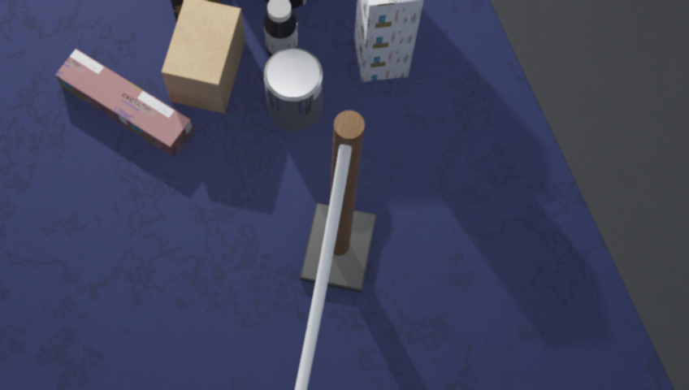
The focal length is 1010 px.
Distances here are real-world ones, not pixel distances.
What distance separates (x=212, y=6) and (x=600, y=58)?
1391 millimetres

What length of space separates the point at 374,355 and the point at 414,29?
41.2cm

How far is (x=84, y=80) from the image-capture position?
134.1cm

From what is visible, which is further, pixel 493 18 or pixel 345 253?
pixel 493 18

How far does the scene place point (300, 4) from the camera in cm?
141.5

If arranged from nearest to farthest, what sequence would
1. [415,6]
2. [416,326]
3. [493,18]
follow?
[415,6]
[416,326]
[493,18]

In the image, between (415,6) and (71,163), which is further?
(71,163)

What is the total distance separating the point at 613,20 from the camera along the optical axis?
2490mm

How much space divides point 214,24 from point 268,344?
41.6 centimetres

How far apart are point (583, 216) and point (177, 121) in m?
0.55

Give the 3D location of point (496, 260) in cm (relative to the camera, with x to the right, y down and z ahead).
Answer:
(19.9, 8.5, 132.0)

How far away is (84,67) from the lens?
134.6 centimetres

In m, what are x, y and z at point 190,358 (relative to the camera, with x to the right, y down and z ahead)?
(-0.193, 0.205, 1.270)

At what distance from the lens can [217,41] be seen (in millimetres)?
1302

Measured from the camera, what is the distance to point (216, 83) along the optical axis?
4.212 feet

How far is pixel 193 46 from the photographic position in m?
1.30

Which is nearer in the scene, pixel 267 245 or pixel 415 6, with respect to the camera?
pixel 415 6

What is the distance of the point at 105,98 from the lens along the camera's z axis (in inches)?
52.49

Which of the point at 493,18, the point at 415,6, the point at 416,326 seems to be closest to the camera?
the point at 415,6

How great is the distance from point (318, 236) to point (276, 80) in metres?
0.21

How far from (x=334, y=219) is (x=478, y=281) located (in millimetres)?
399

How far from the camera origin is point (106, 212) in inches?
52.20

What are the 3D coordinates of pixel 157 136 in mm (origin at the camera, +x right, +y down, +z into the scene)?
(-244, -77, 1319)
